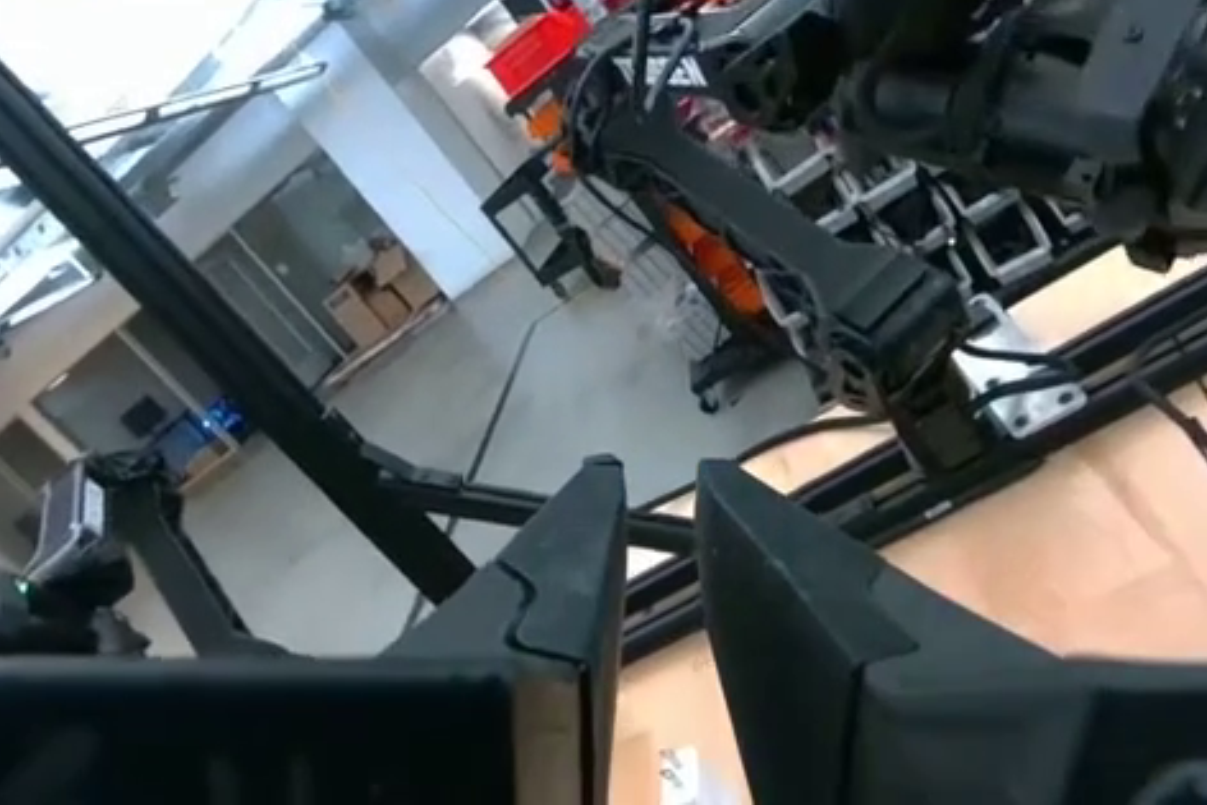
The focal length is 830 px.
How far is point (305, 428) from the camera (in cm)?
57.3
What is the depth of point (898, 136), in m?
0.355
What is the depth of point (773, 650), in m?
0.077
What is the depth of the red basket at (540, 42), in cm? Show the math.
True size ≈ 31.0 cm
Opposite edges: (497, 78), (580, 14)
Apparent size = √((580 − 497)² + (78 − 14)²) = 105 px
Depth = focal length × true size / apparent size = 830 × 31.0 / 105 = 245.0 cm
